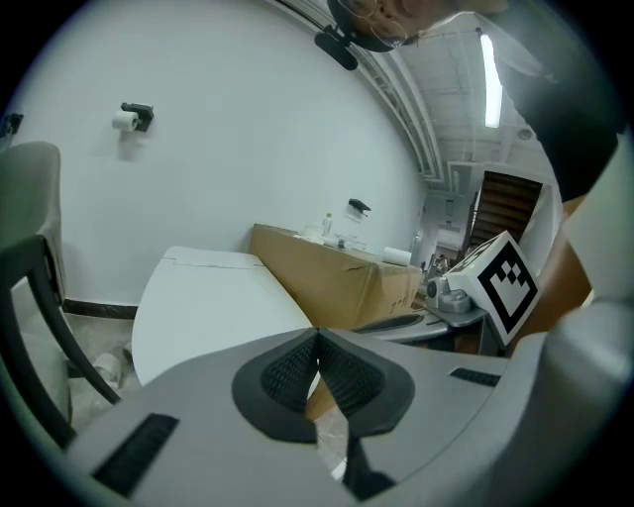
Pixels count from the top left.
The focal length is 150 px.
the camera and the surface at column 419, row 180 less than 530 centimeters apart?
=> Yes.
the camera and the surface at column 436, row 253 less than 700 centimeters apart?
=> Yes.
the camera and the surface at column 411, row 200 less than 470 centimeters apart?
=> Yes.
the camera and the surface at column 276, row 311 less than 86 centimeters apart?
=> Yes.
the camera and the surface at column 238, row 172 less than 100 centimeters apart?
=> Yes.
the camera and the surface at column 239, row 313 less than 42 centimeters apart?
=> Yes.
